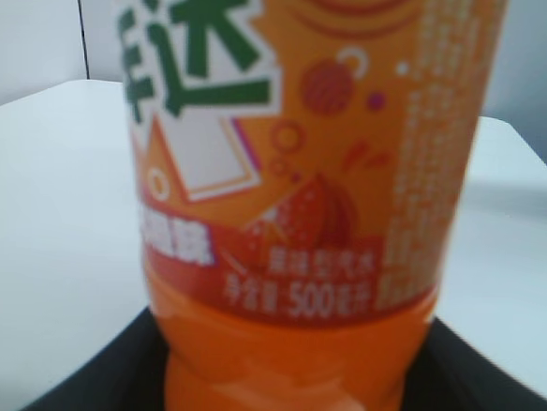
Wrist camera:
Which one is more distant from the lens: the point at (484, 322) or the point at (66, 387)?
The point at (484, 322).

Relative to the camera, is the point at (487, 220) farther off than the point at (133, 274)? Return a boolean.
True

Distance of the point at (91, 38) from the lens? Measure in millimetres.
596 mm.

